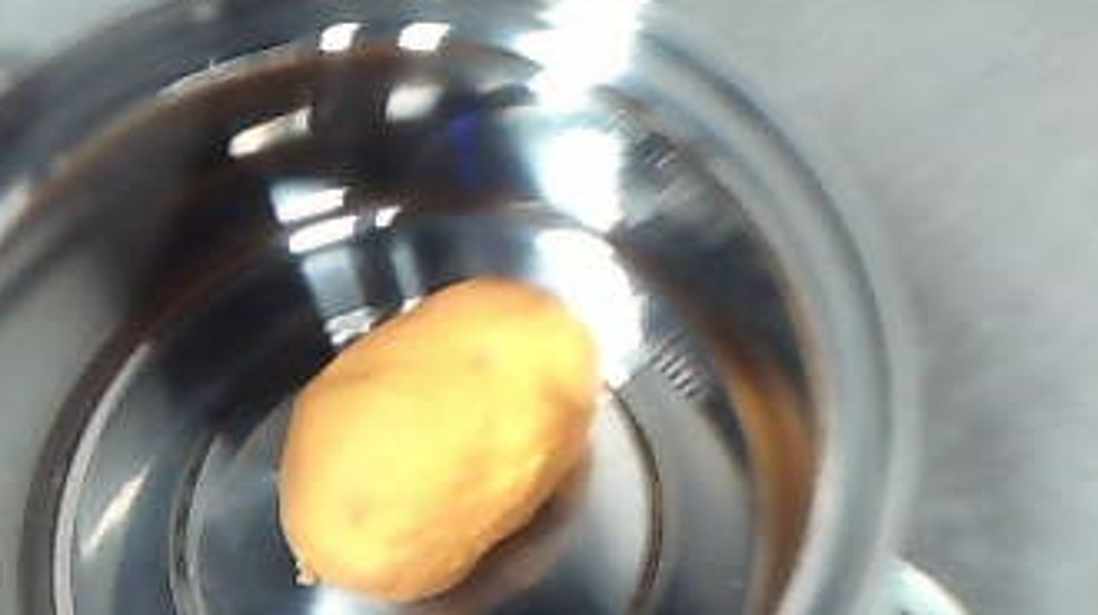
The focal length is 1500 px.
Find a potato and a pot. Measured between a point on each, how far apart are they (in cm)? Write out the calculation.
Potato: at (440, 437), depth ≈ 36.4 cm
Pot: at (850, 380), depth ≈ 34.8 cm
Difference in the image plane ≈ 9.9 cm
Depth difference = 36.4 - 34.8 = 1.6 cm
Total distance = √(difference in the image plane² + depth difference²) = √(9.9² + 1.6²) = 10.0 cm
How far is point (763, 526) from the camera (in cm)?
40.6
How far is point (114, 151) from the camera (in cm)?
35.8
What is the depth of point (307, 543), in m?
0.37
